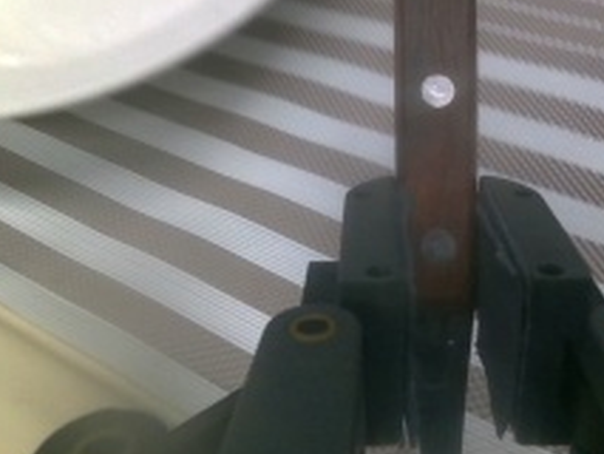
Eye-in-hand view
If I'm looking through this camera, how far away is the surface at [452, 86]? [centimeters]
8
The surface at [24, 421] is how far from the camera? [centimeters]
17
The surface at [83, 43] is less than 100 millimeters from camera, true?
no
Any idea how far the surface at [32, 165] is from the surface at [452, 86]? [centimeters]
18
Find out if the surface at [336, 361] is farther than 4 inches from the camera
no
